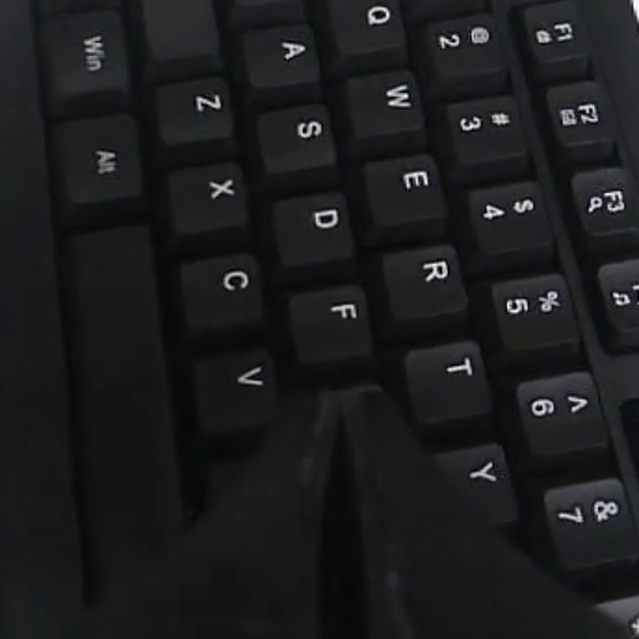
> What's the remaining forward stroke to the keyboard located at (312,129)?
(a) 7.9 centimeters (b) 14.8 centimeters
(a)
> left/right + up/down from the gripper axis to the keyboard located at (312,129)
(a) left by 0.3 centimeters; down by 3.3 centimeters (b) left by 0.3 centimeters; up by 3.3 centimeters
(b)
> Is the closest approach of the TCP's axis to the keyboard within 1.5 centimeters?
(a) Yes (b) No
(b)
